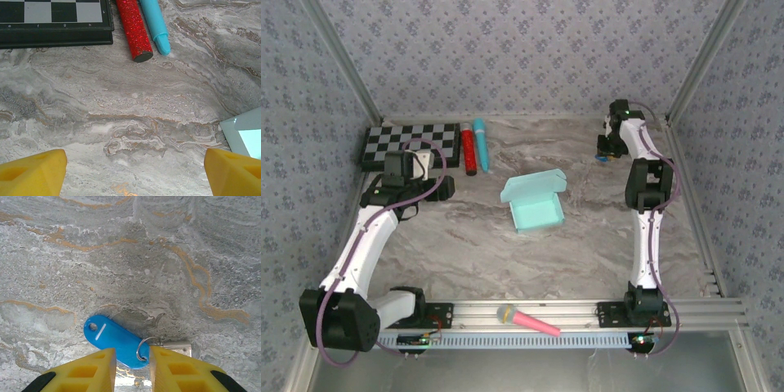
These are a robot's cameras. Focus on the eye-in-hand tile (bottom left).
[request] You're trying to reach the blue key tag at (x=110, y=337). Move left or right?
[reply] Left for the blue key tag at (x=110, y=337).
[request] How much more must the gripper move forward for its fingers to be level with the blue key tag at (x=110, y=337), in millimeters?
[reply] 12 millimeters in the pointing direction.
